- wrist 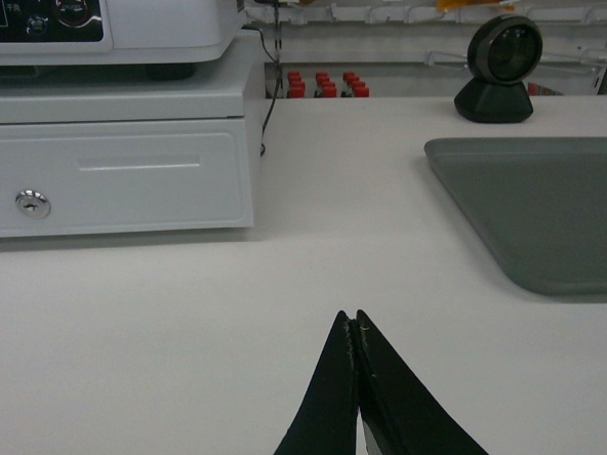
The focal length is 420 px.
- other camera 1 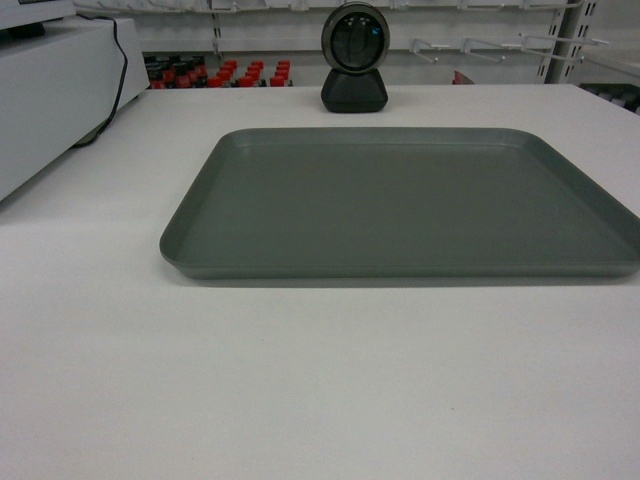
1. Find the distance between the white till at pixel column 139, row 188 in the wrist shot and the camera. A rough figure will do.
about 28 cm
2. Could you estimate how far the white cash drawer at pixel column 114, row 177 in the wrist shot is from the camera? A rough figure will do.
about 28 cm
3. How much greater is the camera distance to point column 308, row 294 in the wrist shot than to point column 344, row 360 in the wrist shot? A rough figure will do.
about 19 cm
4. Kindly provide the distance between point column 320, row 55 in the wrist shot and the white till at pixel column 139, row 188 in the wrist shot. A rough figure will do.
about 95 cm
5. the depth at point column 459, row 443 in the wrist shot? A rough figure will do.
about 6 cm
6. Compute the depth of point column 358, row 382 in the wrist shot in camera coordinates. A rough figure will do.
about 8 cm
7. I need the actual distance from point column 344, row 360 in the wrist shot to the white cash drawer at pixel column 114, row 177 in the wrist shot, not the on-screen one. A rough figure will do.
about 25 cm
